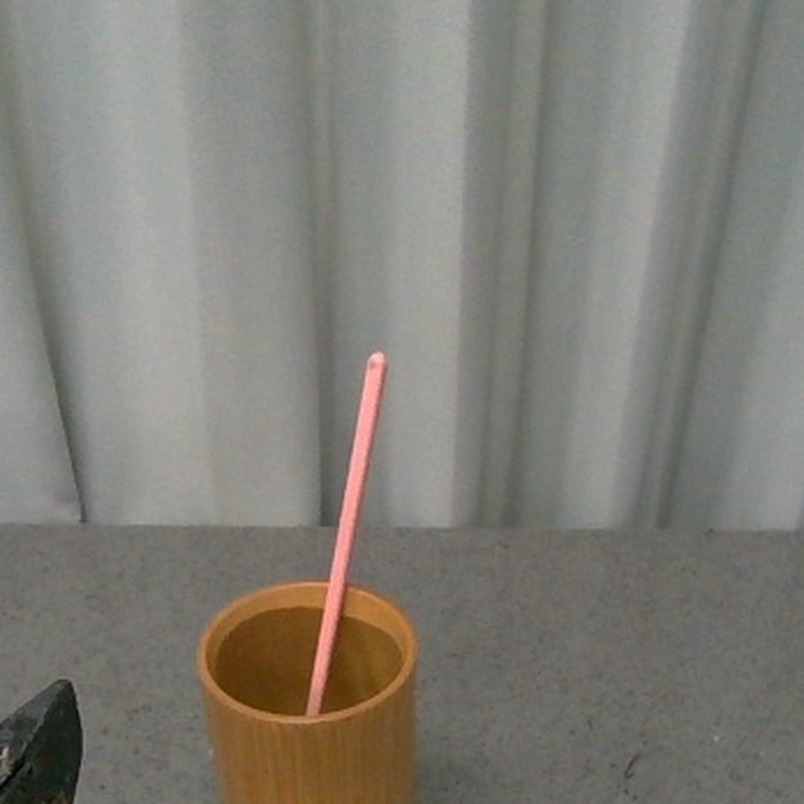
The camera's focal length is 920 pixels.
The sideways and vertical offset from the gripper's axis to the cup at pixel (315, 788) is 2.6 cm to the left and 18.3 cm down.
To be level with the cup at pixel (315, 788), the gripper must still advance 15.7 cm.
